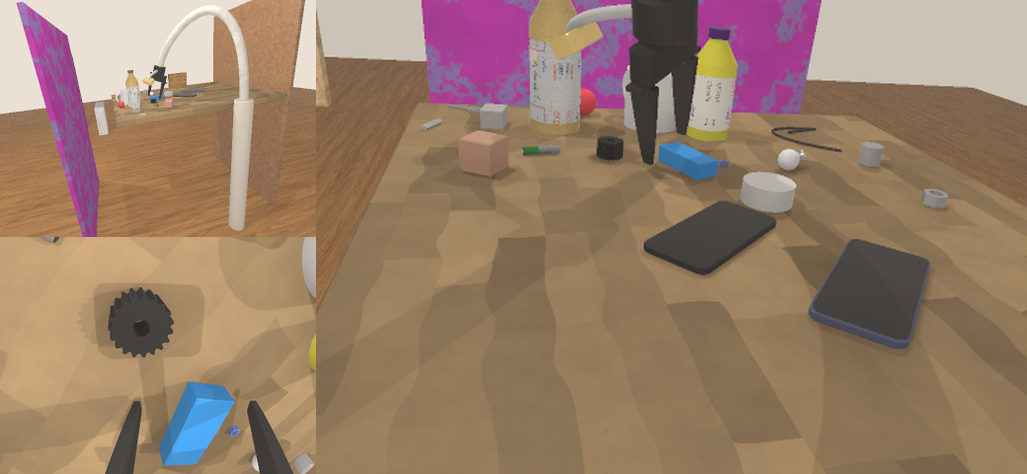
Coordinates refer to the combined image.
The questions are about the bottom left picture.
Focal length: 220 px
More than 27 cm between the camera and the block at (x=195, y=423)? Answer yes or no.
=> no
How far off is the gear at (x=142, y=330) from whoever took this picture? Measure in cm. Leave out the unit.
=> 11.9
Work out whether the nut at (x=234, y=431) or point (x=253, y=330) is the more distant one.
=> nut at (x=234, y=431)
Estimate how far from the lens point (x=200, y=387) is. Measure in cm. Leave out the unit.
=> 15.5
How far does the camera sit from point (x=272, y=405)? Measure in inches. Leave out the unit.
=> 7.7
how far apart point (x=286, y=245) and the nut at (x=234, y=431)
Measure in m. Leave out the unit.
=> 0.167
